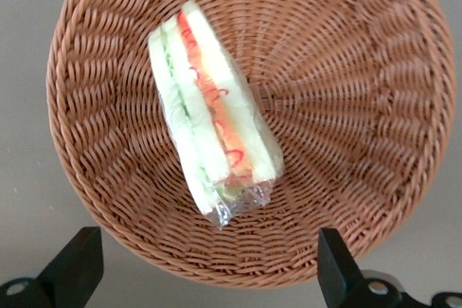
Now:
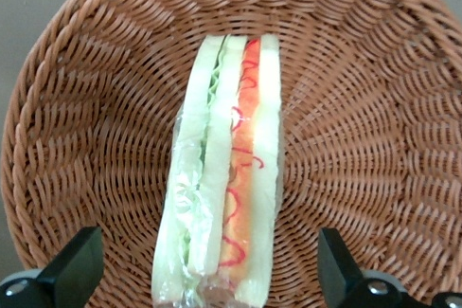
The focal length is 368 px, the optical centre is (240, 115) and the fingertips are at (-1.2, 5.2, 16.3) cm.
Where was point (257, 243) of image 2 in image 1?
[247, 141]
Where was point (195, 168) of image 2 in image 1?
[185, 122]
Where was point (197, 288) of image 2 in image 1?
[222, 190]
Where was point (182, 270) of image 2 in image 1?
[209, 187]
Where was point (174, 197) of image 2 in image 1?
[183, 148]
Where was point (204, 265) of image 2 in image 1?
[220, 175]
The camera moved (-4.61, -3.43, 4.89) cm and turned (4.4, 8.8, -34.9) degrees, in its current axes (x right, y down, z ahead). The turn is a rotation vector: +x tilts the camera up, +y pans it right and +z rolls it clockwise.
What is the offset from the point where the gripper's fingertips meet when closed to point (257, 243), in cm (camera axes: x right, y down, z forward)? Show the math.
In image 1: (247, 141)
Lens distortion: small
Without the rotation = (247, 141) rotated by (-4.4, -8.8, 34.9) degrees = (168, 151)
Shift in y = 151 - 243 = -92 px
Pixels from centre = 151 - 115 = 36 px
Depth = (focal length × move down - pixels from centre × move ahead) / shift = (368 × (-3.43) - 36 × 4.89) / (-92) = (-1262.24 - 176.04) / (-92) = -1438.28 / (-92) = 15.6 cm
Right of the camera = (x - centre x) × depth / focal length = (257 - 240) × 15.6 / 368 = 0.7 cm
Down from the camera = (y - centre y) × depth / focal length = (243 - 115) × 15.6 / 368 = 5.4 cm
From the fingertips = (right, down, depth) - fingertips = (0.7, 5.4, 15.6) - (-1.2, 5.2, 16.3) = (1.9, 0.2, -0.7) cm
Between the fingers? yes
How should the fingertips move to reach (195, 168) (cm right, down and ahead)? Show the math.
In image 1: (185, 122)
Lens distortion: small
Without the rotation = (185, 122) rotated by (-4.4, -8.8, 34.9) degrees = (126, 98)
Shift in y = 98 - 168 = -70 px
Pixels from centre = 98 - 115 = -17 px
Depth = (focal length × move down - pixels from centre × move ahead) / shift = (368 × (-3.43) - (-17) × 4.89) / (-70) = (-1262.24 - (-83.13)) / (-70) = -1179.11 / (-70) = 16.8 cm
Right of the camera = (x - centre x) × depth / focal length = (195 - 240) × 16.8 / 368 = -2.1 cm
Down from the camera = (y - centre y) × depth / focal length = (168 - 115) × 16.8 / 368 = 2.4 cm
From the fingertips = (right, down, depth) - fingertips = (-2.1, 2.4, 16.8) - (-1.2, 5.2, 16.3) = (-0.9, -2.8, 0.5) cm
Between the fingers? no
